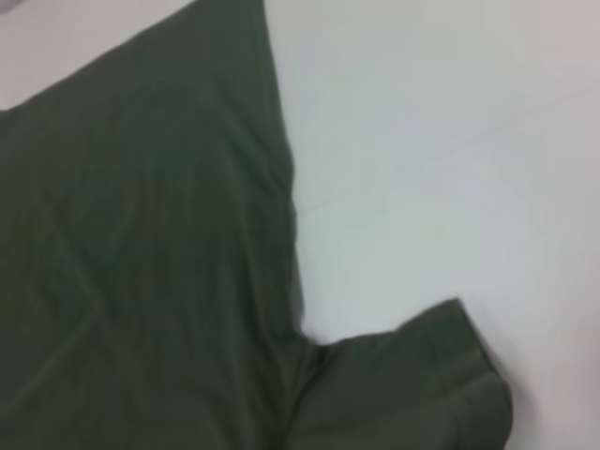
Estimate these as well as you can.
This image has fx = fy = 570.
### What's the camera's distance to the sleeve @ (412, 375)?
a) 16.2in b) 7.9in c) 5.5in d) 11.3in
d

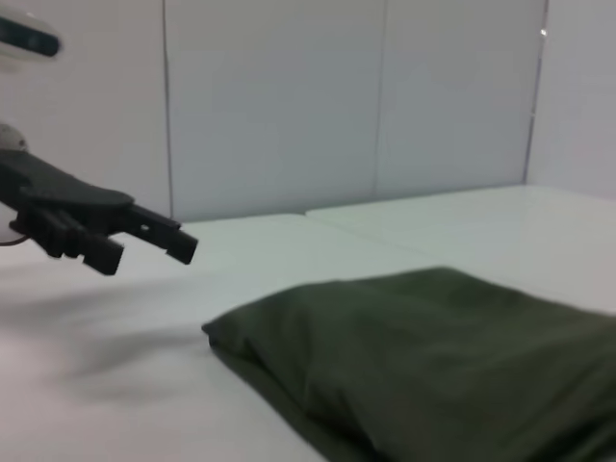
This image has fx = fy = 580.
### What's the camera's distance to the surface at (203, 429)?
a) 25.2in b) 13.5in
b

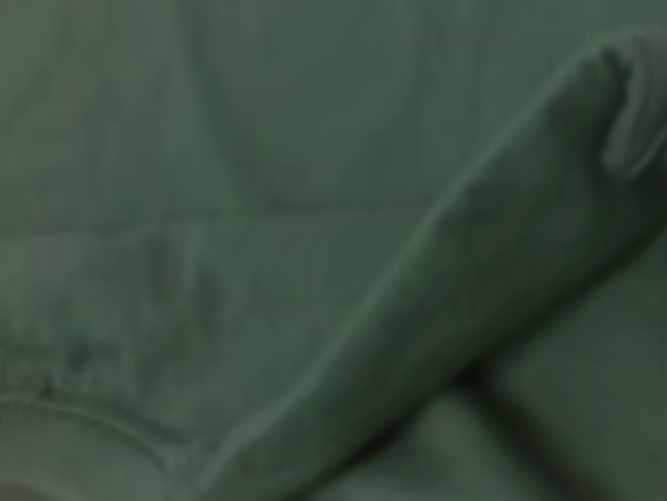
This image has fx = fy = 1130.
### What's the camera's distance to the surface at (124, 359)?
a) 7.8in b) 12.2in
b

